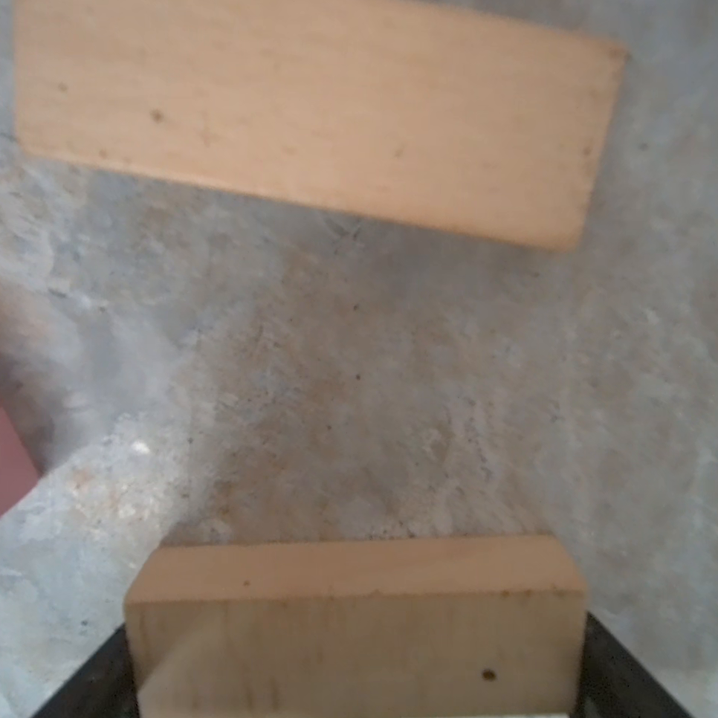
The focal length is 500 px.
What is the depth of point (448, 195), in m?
0.07
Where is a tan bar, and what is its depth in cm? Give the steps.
Position in the image: (357, 634)
Edge pixels: (128, 638), (585, 624)
Apparent size = sqrt((585 - 128)**2 + (638 - 624)**2) = 457 px
True size ~ 7.2 cm
Depth = focal length * true size / apparent size = 500 * 7.2 / 457 = 7.9 cm
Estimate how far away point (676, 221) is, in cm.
8.0
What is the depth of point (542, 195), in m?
0.07
